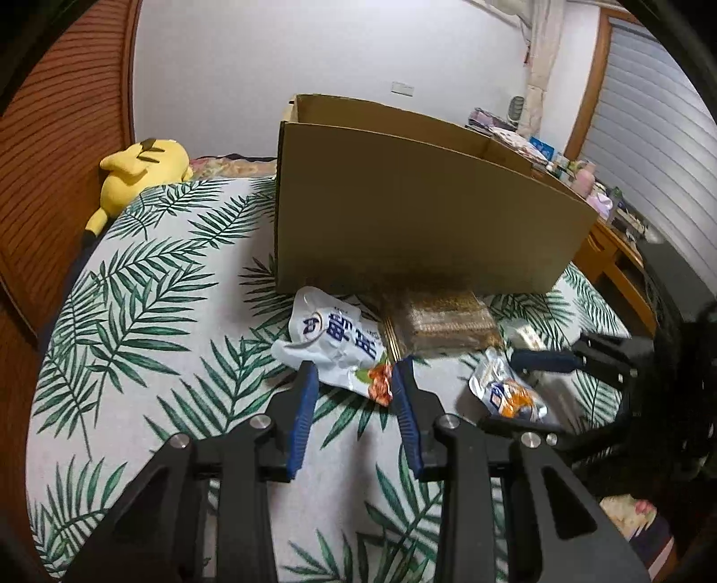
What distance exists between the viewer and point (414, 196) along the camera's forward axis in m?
0.156

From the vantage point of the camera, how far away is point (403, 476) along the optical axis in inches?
4.93

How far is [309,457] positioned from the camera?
0.410ft

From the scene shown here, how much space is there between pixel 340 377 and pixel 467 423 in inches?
3.38

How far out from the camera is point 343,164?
13.4cm

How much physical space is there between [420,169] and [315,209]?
65 mm

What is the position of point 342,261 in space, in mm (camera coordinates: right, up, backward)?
(-9, 25, -187)

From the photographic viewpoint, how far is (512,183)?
0.155 meters

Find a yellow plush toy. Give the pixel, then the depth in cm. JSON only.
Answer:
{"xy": [138, 175], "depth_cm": 53.6}

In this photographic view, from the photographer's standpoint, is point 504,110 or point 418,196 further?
point 504,110

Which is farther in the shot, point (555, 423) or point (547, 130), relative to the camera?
point (547, 130)

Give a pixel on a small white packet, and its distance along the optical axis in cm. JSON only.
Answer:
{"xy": [523, 335], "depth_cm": 20.2}

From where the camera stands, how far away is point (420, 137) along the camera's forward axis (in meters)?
0.338

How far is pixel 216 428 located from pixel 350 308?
0.111m

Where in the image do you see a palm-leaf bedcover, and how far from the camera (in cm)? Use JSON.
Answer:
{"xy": [148, 314], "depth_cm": 16.1}

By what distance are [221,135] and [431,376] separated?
2.018 meters

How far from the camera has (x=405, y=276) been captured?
20.9 centimetres

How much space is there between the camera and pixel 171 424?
0.380 feet

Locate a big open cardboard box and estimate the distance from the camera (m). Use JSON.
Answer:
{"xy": [403, 215], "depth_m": 0.166}

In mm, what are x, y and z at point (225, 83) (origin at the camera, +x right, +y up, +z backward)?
(-846, 1384, -1225)

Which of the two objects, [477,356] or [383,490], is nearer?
[383,490]
